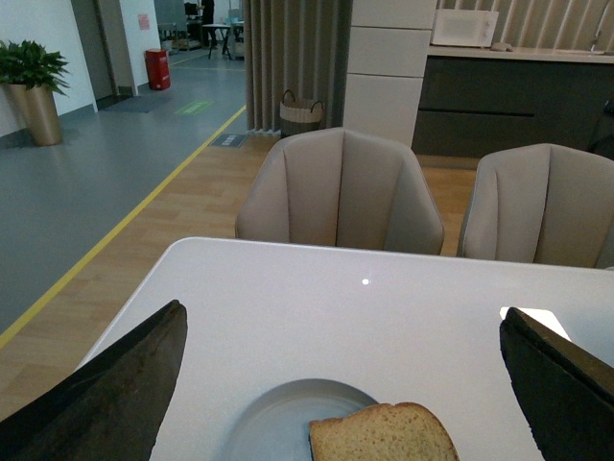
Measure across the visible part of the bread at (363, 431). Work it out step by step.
Real size ≈ 14.4 cm
Endpoints: (310, 431), (446, 431)
Apparent size = 446 - 310 = 136 px
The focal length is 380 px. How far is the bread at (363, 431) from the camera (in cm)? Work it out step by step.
Distance from the camera = focal length * real size / apparent size = 380 * 14.4 / 136 = 40.2 cm
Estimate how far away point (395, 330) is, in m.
0.592
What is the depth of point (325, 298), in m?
0.659
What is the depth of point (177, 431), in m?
0.443
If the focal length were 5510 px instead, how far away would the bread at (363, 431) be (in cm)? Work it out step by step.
Distance from the camera = focal length * real size / apparent size = 5510 * 14.4 / 136 = 583.4 cm
